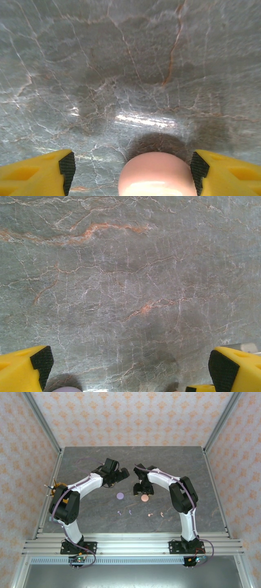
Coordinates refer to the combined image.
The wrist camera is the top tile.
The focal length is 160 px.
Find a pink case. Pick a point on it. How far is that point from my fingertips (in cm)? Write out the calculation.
Where the fingertips would meet: at (132, 156), depth ≈ 9.3 cm
Pink case: at (157, 175), depth ≈ 8.6 cm
Forward = object depth − fingertip depth = 8.6 − 9.3 = -0.7 cm
Right of the fingertips ≈ 1.3 cm
Down from the fingertips ≈ 0.8 cm
Total distance = √(forward² + right² + down²) = √((-0.7)² + 1.3² + 0.8²) = 1.7 cm
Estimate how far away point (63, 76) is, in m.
0.089
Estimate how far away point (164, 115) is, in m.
0.091
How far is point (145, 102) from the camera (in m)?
0.089
